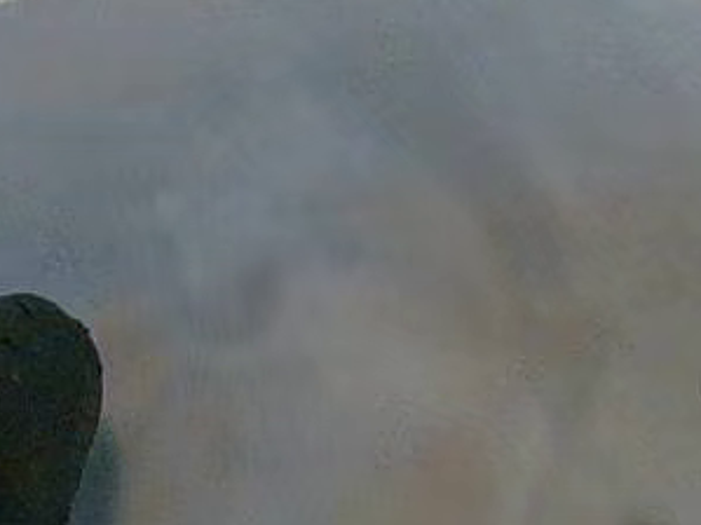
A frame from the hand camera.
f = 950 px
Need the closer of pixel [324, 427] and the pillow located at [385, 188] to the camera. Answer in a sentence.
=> Pixel [324, 427] is the nearer one.
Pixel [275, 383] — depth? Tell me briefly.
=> Maybe 14.1 cm.
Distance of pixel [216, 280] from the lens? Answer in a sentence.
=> Its depth is about 15.4 cm.
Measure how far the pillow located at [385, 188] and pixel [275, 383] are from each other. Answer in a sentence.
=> It's about 4.9 cm.
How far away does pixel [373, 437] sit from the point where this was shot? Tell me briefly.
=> 13.7 cm, roughly.
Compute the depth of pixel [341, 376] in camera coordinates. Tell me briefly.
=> Maybe 14.4 cm.
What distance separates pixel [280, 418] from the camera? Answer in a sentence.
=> It's about 13.7 cm away.
